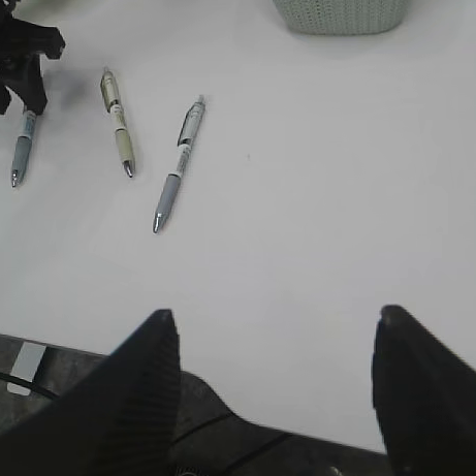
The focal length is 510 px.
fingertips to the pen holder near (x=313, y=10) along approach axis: 0.415 metres
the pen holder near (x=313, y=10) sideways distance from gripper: Right by 0.046 metres
